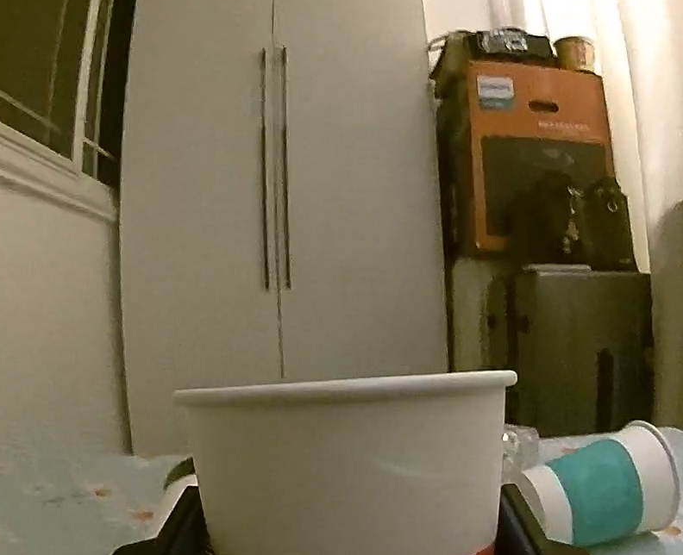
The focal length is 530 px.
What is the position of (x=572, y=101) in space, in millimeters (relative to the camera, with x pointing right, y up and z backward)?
(628, 511, -1333)

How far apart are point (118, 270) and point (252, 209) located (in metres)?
0.480

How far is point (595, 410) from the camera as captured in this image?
1073 millimetres

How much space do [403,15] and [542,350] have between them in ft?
4.015

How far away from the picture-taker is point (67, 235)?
4.299 ft

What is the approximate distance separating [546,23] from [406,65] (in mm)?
574

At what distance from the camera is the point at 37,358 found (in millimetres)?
1108

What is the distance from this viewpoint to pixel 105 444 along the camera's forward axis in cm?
142.4

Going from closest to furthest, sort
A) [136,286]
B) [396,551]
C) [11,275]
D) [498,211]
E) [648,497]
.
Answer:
[396,551] < [648,497] < [11,275] < [498,211] < [136,286]

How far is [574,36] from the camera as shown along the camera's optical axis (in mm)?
1326

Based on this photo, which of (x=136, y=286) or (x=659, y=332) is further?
(x=136, y=286)

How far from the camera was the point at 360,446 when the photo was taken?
0.077 metres

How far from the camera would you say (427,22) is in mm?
1789

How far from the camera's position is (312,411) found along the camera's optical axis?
7.8 centimetres

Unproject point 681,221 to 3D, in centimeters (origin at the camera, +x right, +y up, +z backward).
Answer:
(72.7, 14.8, -98.3)

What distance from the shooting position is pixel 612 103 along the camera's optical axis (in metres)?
1.293

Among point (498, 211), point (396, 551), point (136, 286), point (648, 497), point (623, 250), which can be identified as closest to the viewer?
point (396, 551)

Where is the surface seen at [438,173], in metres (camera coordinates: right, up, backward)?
(0.299, 0.330, -1.633)

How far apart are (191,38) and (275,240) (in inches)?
30.84

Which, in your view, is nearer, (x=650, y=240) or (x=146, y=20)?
(x=650, y=240)

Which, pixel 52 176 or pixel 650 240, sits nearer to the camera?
pixel 650 240

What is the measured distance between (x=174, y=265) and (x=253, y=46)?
2.522 ft

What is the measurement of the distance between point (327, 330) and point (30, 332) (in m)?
0.849
